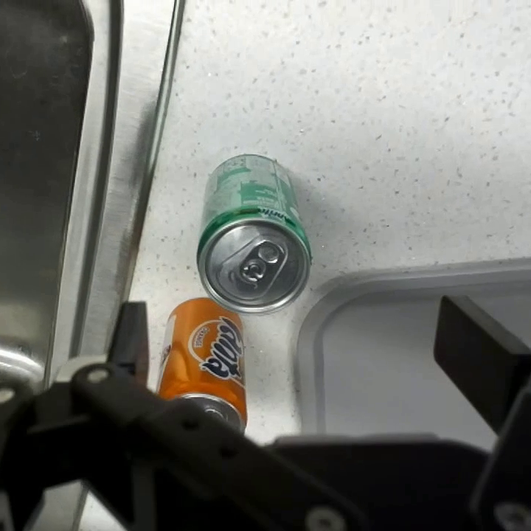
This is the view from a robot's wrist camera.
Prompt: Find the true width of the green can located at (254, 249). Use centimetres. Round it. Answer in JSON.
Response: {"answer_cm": 5}

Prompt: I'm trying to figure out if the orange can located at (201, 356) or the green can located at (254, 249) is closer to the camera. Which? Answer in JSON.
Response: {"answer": "green can"}

